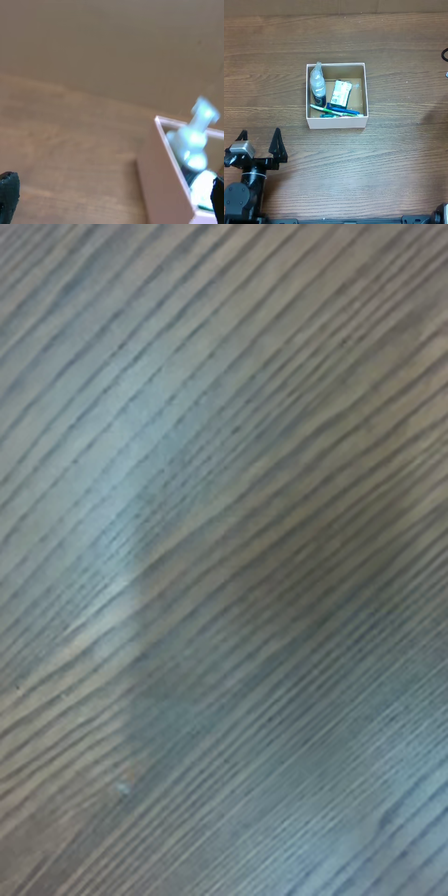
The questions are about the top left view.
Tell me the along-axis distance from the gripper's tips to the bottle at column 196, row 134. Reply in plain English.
The fingertips would come level with the bottle at column 196, row 134 after a forward move of 170 millimetres.
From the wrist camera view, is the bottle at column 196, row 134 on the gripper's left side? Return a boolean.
False
